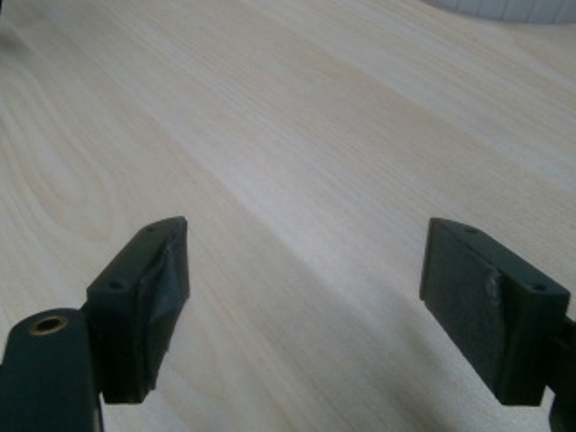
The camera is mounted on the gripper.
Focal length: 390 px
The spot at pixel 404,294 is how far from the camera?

~12.7 cm

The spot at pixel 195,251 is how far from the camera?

~14.2 cm

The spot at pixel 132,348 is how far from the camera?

~6.5 cm

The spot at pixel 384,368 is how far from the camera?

~11.7 cm

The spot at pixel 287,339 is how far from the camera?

~12.4 cm

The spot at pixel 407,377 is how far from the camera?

~11.5 cm

